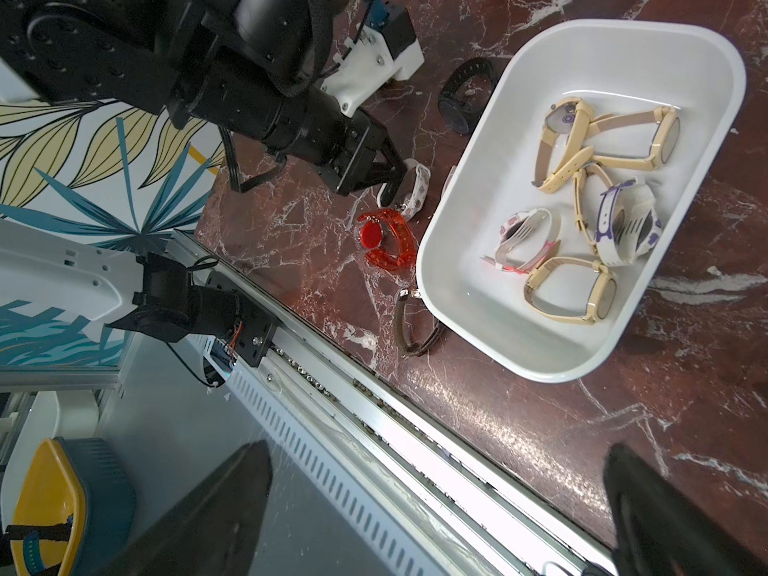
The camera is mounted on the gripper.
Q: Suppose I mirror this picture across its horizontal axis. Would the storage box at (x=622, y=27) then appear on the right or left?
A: right
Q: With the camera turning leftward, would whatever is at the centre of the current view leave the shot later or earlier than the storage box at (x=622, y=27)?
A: later
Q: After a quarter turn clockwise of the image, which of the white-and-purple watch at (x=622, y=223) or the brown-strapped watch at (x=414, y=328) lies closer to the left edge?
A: the brown-strapped watch
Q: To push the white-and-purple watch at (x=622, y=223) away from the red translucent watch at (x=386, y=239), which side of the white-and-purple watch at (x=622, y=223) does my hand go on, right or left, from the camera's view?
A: left
